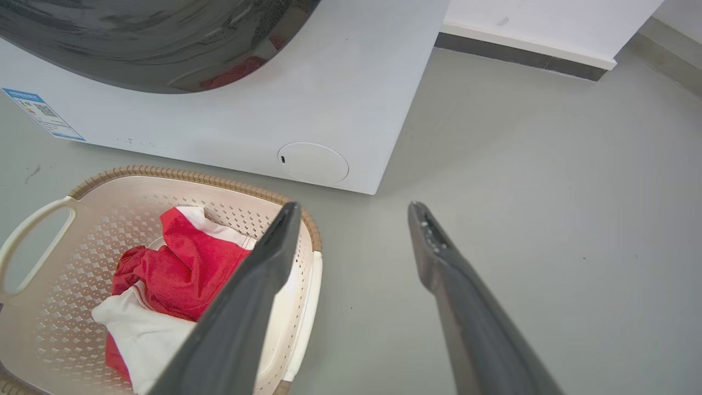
> What's the distance to the spot at (90, 289) from the camera position? Round it.
34 centimeters
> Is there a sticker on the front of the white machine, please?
Yes, there is.
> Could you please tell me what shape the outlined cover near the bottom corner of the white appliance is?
The outlined cover is round.
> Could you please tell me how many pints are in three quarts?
There are six pints in three quarts.
> Is it the case that the spot at (65, 246) lies farther from the camera than the wall skirting located at (521, 55)? (Y/N)
N
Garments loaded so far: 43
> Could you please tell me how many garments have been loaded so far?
So far, 43 garments have been loaded.
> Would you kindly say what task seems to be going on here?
The gripper seems to be handling laundry, moving clothes between the basket and the washing machine.
> For this image, is the camera closer to the spot at (83, 241) or not, when compared with the spot at (498, 34)? (Y/N)
Y
> Of the two, the spot at (644, 176) and the basket located at (82, 246), which one is farther back?
the spot at (644, 176)
